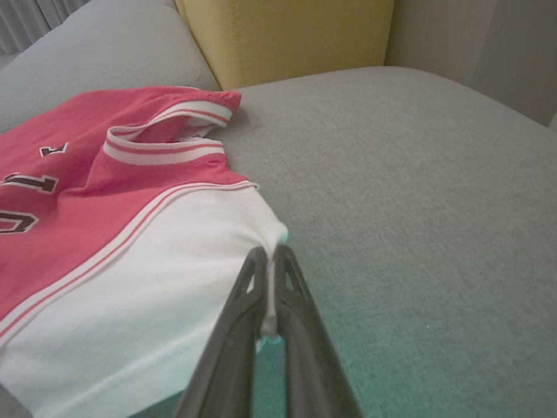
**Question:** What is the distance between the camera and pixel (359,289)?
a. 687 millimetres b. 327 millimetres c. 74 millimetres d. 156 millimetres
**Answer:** d. 156 millimetres

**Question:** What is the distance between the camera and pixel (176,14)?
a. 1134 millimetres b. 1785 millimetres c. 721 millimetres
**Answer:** a. 1134 millimetres

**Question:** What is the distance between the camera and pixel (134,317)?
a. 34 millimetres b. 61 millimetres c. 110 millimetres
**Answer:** c. 110 millimetres

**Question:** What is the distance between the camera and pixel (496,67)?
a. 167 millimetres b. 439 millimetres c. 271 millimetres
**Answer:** b. 439 millimetres

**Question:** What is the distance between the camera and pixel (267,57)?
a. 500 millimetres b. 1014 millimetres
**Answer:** a. 500 millimetres

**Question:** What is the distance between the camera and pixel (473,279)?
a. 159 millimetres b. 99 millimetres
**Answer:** a. 159 millimetres

